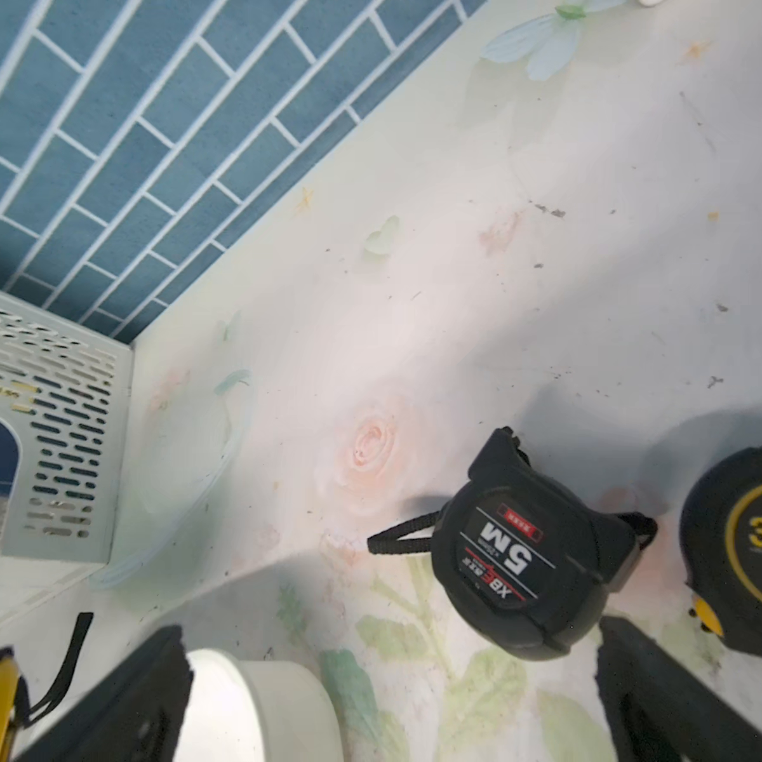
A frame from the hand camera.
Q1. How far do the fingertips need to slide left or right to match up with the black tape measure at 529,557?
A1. right 5.5 centimetres

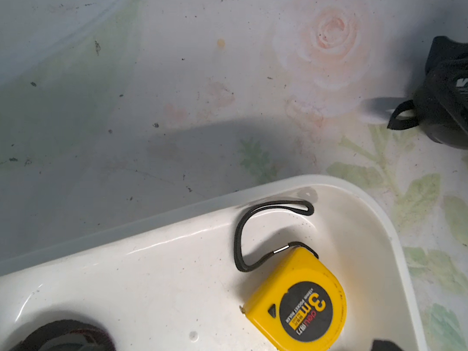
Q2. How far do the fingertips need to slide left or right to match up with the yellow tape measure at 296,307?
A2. right 3.8 centimetres

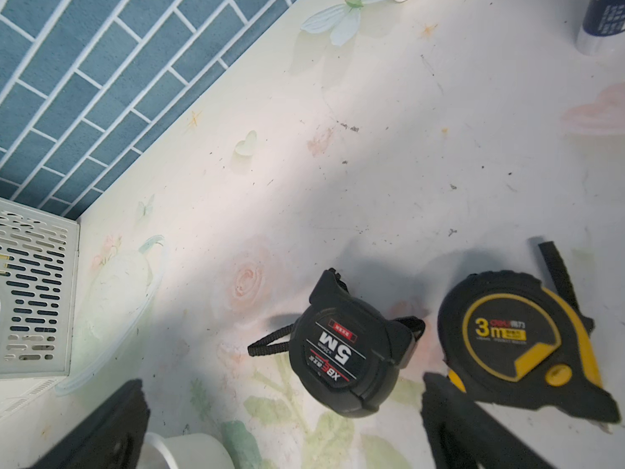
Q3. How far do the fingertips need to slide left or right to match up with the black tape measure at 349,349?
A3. right 4.3 centimetres

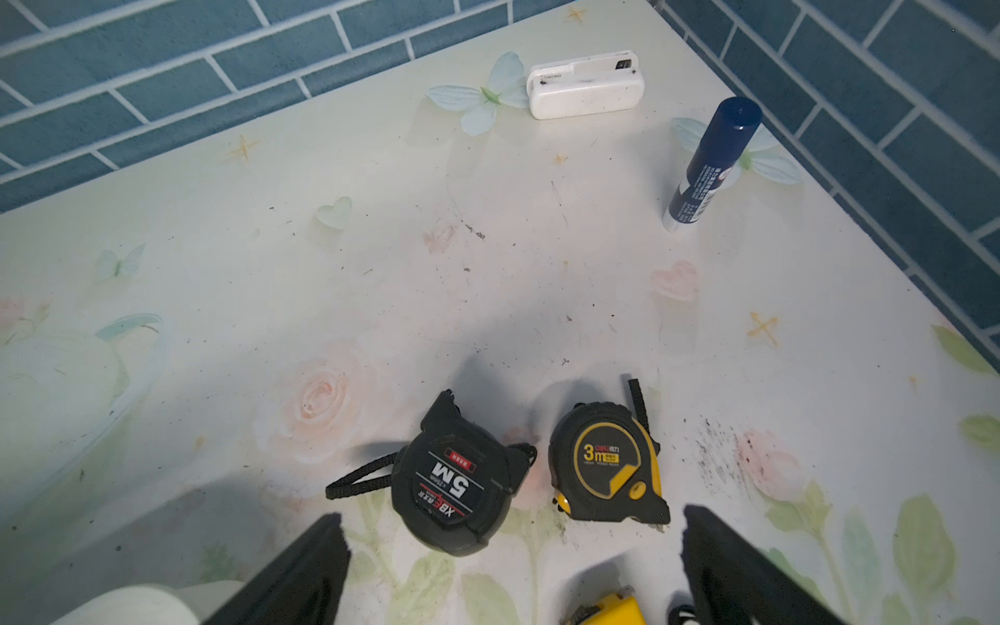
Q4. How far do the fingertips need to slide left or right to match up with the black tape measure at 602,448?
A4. right 5.5 centimetres

